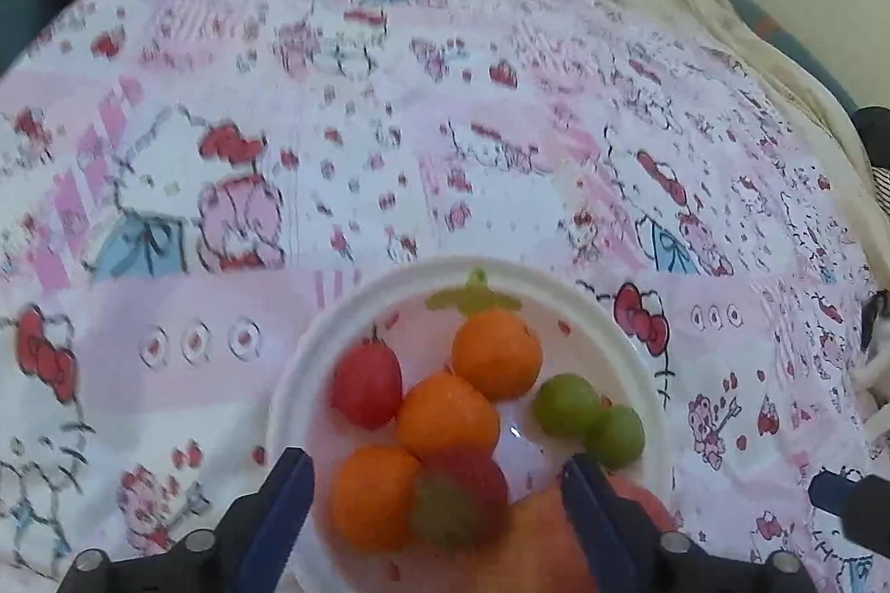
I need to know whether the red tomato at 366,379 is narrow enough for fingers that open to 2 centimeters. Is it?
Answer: No.
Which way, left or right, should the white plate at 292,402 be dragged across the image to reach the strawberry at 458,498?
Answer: Right.
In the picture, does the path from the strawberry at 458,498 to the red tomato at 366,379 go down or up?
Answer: Up.
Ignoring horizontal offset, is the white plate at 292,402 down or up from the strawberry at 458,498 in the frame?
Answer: Up.
